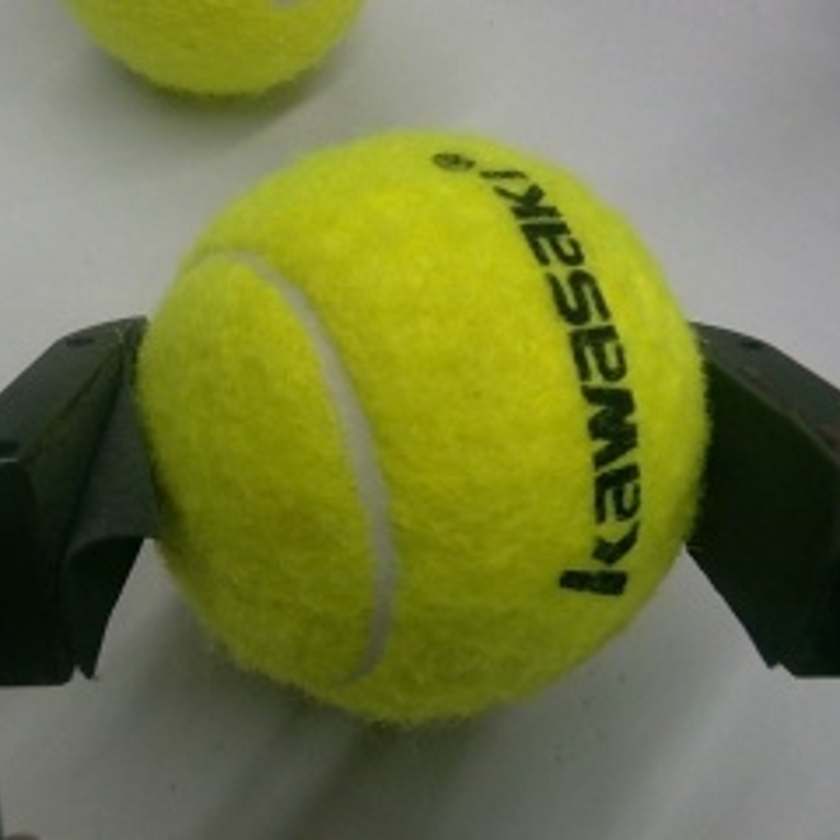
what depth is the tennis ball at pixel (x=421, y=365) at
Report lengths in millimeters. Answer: The depth is 58 millimeters.
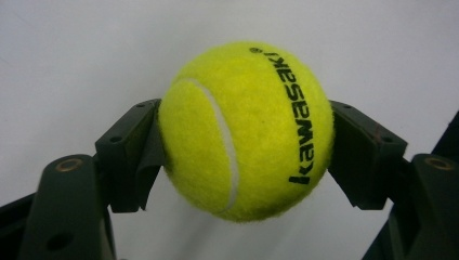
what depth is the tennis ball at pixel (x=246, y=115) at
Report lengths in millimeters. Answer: The depth is 58 millimeters.
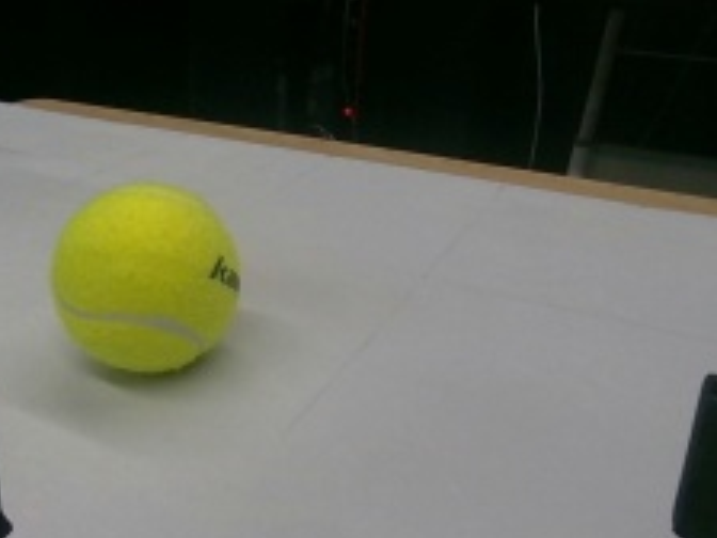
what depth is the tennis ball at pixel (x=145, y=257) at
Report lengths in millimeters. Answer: The depth is 217 millimeters.
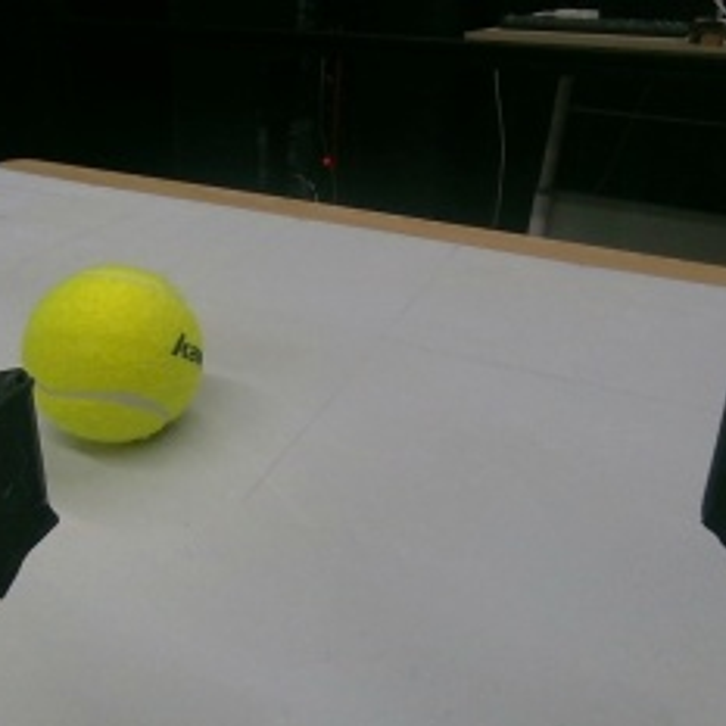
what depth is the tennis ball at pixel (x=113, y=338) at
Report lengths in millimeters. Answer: The depth is 225 millimeters.
